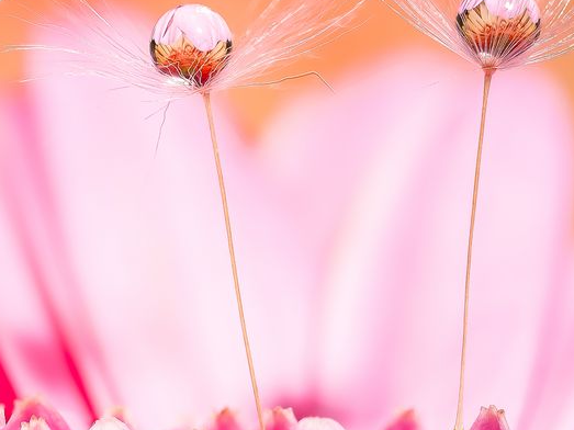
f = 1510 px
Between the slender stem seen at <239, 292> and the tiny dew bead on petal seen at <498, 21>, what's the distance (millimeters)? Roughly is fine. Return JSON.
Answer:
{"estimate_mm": 12}
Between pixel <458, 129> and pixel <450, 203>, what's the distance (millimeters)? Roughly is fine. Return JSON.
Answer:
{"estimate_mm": 3}
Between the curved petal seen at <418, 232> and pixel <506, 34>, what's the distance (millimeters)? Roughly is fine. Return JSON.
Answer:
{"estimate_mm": 15}
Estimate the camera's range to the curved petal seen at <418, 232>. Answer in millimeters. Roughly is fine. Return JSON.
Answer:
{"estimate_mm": 56}
